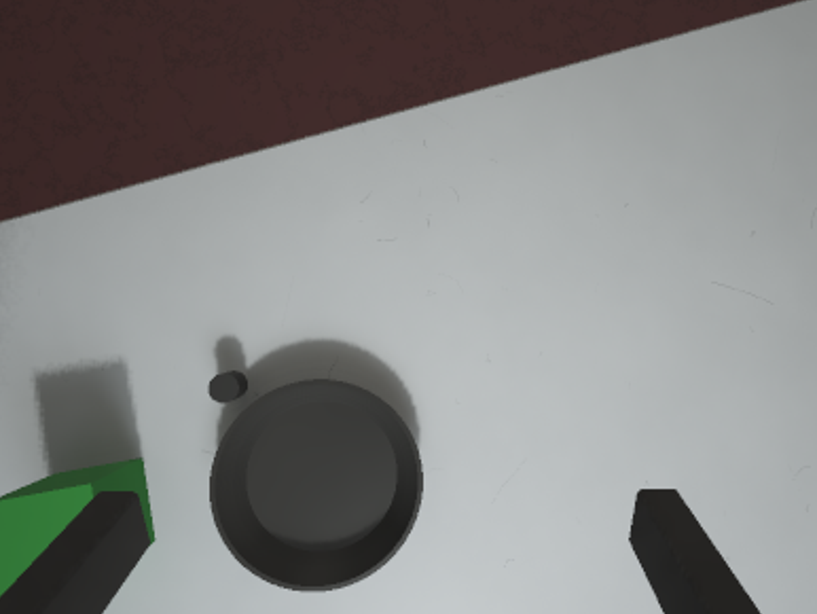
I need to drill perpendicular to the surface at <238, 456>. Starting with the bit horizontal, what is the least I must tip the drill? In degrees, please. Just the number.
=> 38
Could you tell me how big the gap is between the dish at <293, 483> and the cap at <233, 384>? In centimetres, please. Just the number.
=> 0.8
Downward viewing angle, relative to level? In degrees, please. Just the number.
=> 87
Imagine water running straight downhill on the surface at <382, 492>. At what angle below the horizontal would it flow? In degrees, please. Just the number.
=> 2
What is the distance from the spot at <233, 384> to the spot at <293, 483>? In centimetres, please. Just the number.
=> 6.7
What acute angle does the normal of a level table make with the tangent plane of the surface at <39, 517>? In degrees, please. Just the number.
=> 90
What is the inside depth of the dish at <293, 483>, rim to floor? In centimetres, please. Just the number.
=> 1.6
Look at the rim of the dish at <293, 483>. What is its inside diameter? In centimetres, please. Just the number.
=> 10.9
